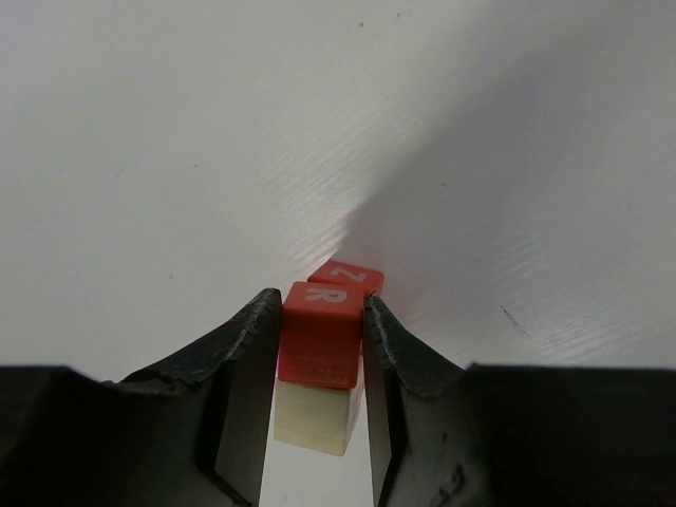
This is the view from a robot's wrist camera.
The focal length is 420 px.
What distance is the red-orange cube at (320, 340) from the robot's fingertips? 1.3 cm
